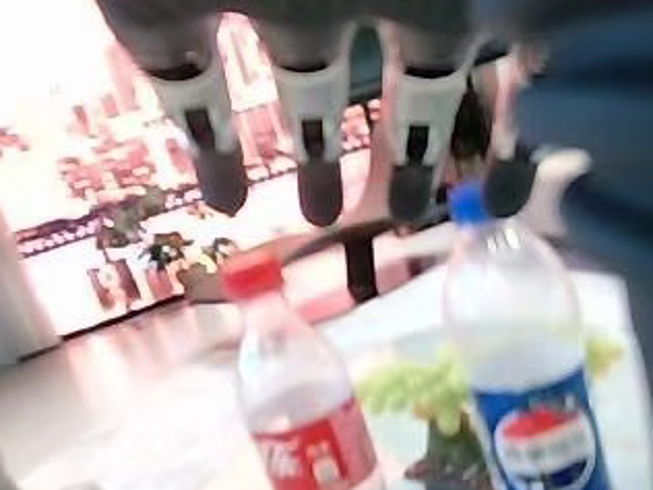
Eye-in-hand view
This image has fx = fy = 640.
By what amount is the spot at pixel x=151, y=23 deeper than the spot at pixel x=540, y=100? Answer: Around 4.6 cm
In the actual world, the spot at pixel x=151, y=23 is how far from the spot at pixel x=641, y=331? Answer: Around 8.2 cm
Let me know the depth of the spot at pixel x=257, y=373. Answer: Around 31.5 cm
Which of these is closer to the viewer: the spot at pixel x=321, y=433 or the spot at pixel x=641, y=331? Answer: The spot at pixel x=641, y=331
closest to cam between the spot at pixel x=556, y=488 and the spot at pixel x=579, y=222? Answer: The spot at pixel x=579, y=222
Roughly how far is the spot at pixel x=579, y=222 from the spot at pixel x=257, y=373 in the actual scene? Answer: Around 26.7 cm
